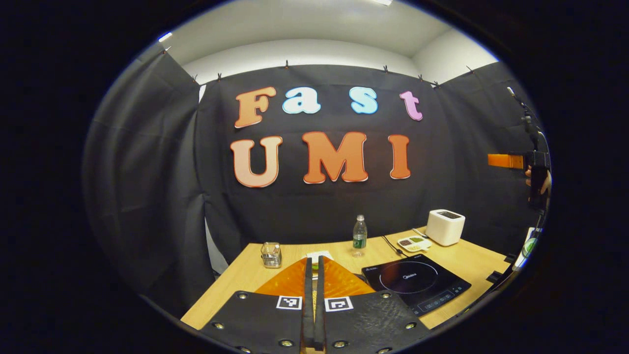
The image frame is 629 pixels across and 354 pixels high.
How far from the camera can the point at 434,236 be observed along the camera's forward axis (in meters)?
0.561

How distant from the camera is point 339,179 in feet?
2.791

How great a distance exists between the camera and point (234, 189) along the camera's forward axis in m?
0.874

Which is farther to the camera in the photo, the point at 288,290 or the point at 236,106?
the point at 236,106

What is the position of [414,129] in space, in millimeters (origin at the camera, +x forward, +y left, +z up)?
(848, -665, 382)

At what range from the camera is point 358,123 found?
2.760 ft

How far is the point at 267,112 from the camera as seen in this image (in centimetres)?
85.0

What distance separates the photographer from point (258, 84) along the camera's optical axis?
0.853 m

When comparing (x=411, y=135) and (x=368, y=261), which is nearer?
(x=368, y=261)

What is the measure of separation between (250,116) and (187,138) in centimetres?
45.4

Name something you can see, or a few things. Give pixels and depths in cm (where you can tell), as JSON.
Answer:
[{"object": "wire-and-glass holder", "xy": [271, 254]}, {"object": "wooden table", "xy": [471, 265]}, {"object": "white boxy appliance", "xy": [444, 226], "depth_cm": 49.6}, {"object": "small divided dish", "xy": [414, 243], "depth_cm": 59.5}, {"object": "black induction cooktop", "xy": [415, 285]}, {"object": "water bottle", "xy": [359, 235]}]

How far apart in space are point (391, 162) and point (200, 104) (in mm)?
1428

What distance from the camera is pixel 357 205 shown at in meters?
0.857

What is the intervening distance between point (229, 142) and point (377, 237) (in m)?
1.099

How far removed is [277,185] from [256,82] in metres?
0.845

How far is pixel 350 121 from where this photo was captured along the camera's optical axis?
0.842 meters

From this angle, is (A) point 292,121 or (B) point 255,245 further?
(A) point 292,121

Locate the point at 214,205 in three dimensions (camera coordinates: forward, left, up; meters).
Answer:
(0.872, 0.657, -0.190)
